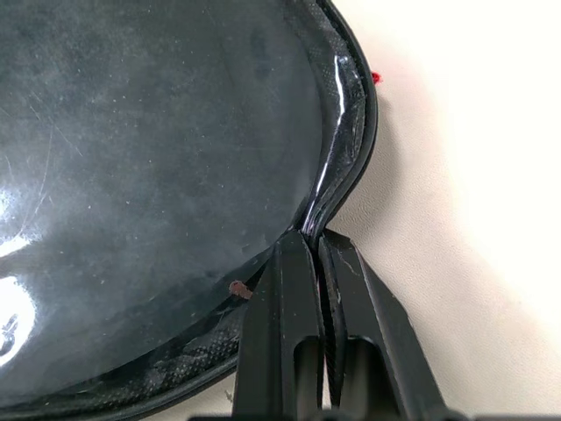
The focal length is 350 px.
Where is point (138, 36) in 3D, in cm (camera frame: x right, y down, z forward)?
(-4.8, -6.2, 12.1)

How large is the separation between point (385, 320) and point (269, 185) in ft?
0.181

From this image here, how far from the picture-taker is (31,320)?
0.311 feet

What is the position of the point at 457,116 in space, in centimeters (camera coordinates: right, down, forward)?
(6.9, -3.6, 13.1)

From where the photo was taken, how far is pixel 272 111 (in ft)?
0.369

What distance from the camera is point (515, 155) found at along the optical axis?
12.8 centimetres

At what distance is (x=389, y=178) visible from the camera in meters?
0.122

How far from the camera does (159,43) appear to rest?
0.395 feet

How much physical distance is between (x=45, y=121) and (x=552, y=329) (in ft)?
0.590

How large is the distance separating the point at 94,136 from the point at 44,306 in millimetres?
54

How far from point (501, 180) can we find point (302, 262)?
0.093m

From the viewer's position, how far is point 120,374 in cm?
9.2

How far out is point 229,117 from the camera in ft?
0.371

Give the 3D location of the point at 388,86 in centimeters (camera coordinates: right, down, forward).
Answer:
(4.3, -4.8, 13.2)

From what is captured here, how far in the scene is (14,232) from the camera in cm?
10.2

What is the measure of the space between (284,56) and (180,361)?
3.94 inches

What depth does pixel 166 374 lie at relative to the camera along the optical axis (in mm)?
90

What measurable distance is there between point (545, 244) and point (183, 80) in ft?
0.455
